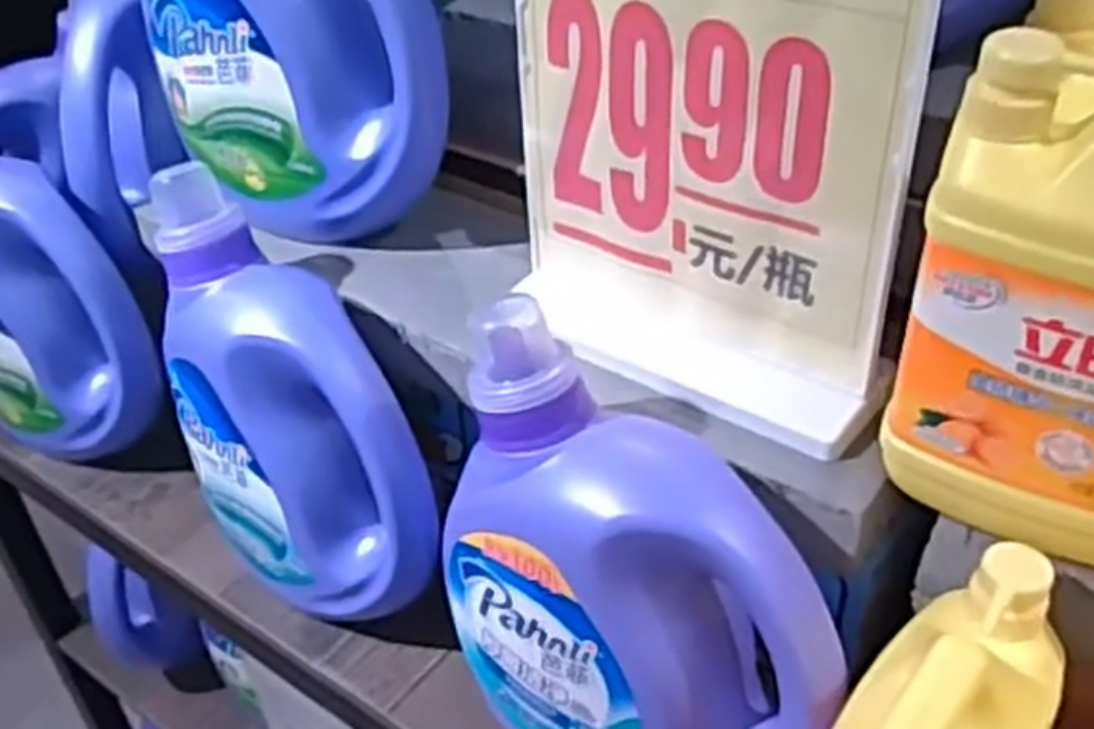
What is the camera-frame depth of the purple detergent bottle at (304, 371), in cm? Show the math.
Edges: (162, 174), (387, 619)
Actual size across the view ≈ 31.3 cm
Size in the image = √((387 - 162)² + (619 - 174)²) = 499 px
Focal length ≈ 1130 px
Distance = focal length × actual size / size in the image = 1130 × 31.3 / 499 = 70.9 cm
